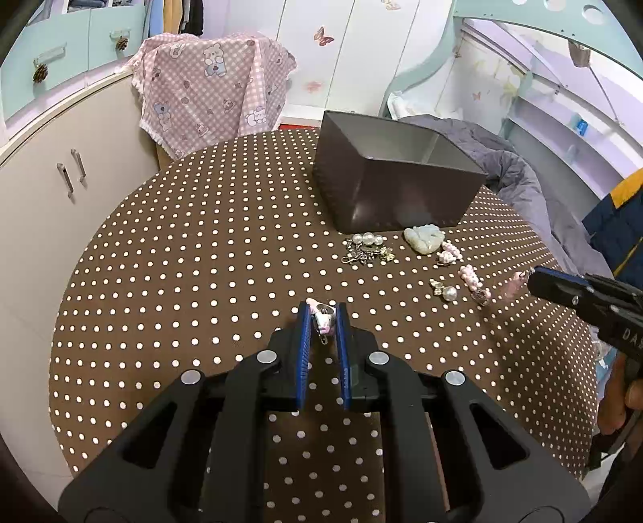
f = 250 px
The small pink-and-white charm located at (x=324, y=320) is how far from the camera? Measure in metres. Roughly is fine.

0.12 m

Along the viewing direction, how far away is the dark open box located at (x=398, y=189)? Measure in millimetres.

172 mm

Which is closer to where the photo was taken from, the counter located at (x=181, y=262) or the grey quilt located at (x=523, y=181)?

the counter

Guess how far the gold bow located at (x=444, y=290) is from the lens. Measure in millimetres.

166 mm

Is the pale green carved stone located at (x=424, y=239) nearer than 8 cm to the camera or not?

no

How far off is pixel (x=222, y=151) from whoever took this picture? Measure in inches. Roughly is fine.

10 in

